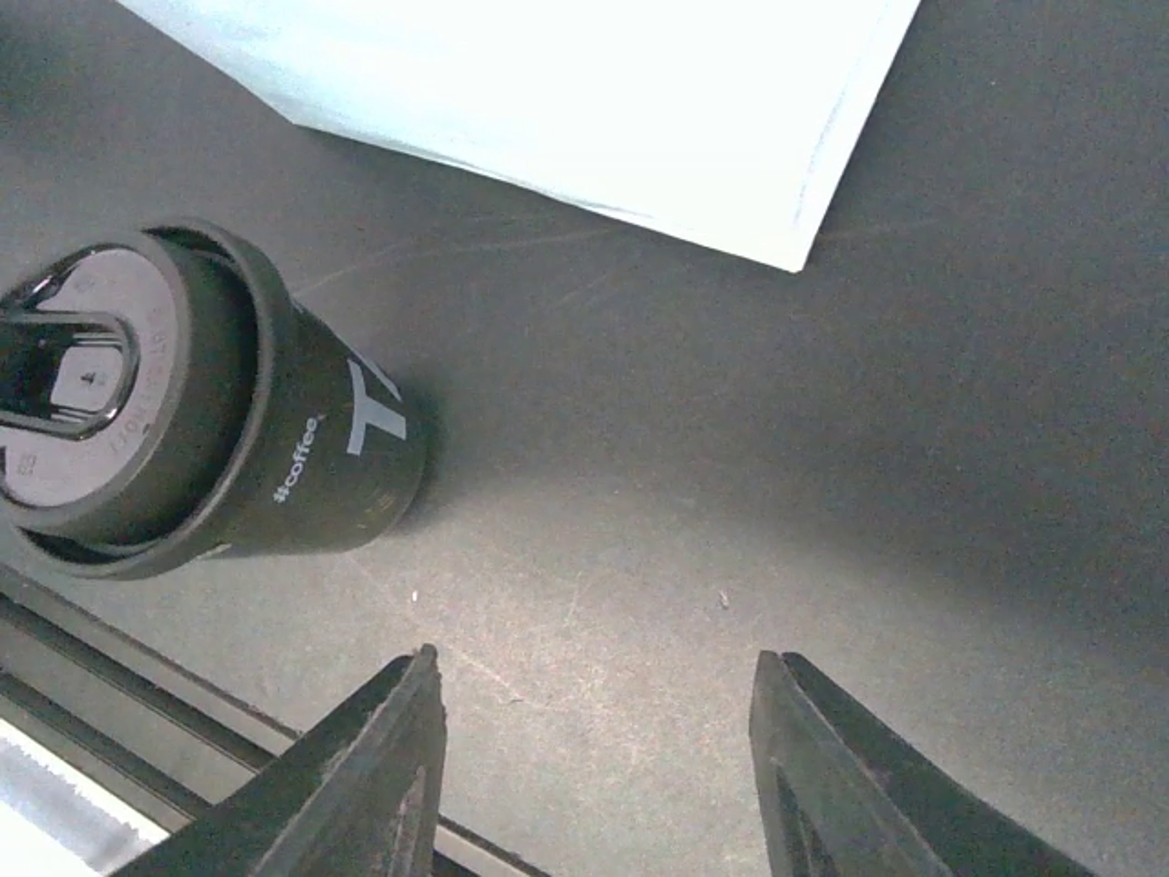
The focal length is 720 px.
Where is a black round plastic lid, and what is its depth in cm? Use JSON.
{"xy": [99, 324], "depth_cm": 15.4}
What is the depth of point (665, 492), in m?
0.221
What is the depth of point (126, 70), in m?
0.318
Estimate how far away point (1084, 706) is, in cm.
18.0
